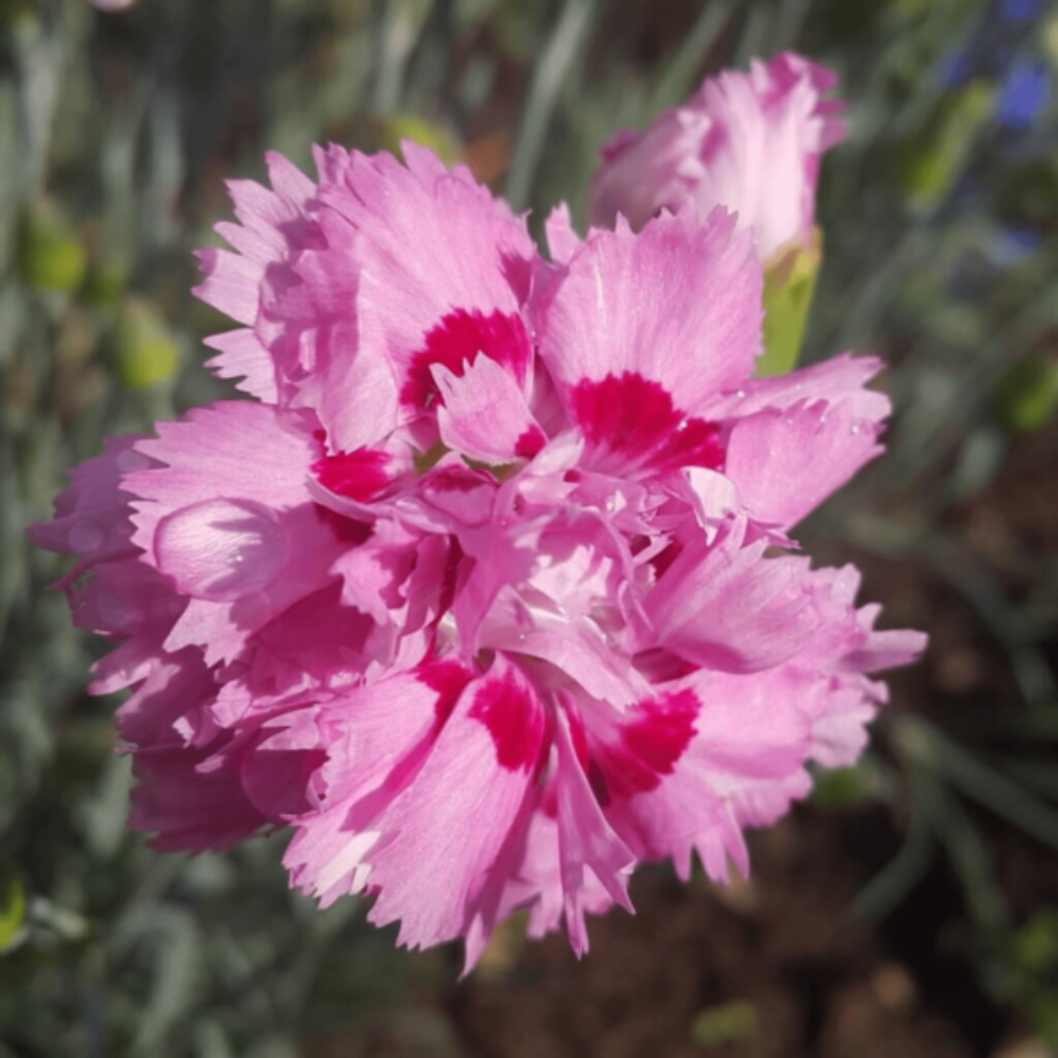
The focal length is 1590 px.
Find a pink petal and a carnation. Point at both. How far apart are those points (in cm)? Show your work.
Pink petal: pixel (461, 810), depth: about 8.8 cm
Carnation: pixel (476, 552), depth: about 8.4 cm
Difference in the image plane: about 1.4 cm
Depth difference = 8.8 - 8.4 = 0.4 cm
Straight-line distance = sqrt(difference in the image plane^2 + depth difference^2) = sqrt(1.4^2 + 0.4^2) = 1.5 cm
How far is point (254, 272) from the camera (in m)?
0.087
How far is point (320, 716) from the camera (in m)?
0.084
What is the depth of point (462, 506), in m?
0.085
